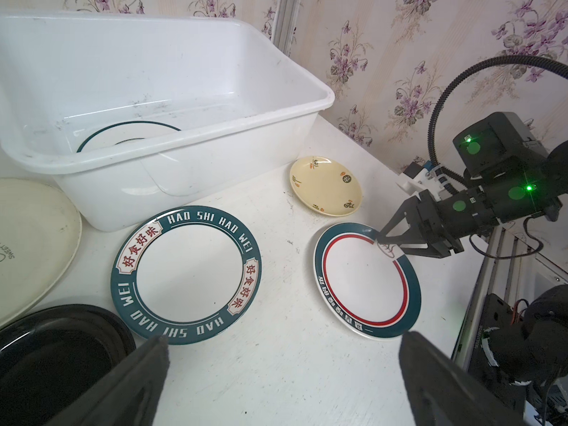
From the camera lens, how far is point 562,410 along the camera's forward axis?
33.6cm

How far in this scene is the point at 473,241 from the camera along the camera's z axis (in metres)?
0.505

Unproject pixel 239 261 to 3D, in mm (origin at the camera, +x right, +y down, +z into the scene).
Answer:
(-65, 64, 345)

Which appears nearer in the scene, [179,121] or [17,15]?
[17,15]

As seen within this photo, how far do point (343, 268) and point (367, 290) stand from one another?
0.048 meters

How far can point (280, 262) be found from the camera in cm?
36.7

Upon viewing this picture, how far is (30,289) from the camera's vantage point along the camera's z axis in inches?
10.59

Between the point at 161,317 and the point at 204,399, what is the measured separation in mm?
95

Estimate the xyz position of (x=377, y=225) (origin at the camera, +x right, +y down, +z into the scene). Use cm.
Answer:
(18.2, 2.3, 46.4)

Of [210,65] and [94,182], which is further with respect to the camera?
[210,65]

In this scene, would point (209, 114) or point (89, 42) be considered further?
point (209, 114)

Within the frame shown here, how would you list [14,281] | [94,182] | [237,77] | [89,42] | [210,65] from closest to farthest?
[94,182] < [14,281] < [89,42] < [210,65] < [237,77]

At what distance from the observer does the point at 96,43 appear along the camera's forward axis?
39.3cm

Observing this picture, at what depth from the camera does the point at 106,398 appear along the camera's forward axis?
0.212 feet

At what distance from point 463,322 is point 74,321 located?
532 mm

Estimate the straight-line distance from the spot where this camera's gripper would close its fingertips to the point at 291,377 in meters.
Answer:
0.230

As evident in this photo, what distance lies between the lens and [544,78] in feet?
1.395

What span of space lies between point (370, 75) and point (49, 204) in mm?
691

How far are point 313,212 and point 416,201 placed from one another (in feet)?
0.557

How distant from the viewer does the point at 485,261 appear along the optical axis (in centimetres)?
47.9

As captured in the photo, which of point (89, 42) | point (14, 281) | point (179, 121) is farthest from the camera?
point (179, 121)

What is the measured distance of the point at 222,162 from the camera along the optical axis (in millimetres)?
354

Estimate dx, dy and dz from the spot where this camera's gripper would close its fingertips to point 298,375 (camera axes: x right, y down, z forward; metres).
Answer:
(0.017, 0.131, 0.192)

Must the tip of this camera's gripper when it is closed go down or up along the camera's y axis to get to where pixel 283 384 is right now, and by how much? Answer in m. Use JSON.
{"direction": "down", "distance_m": 0.135}

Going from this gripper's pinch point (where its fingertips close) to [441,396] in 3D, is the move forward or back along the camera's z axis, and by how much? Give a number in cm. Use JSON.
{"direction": "back", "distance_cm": 2.2}

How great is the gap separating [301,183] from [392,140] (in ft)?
1.097

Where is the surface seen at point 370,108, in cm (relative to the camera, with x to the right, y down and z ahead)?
(23.6, -26.7, 64.7)
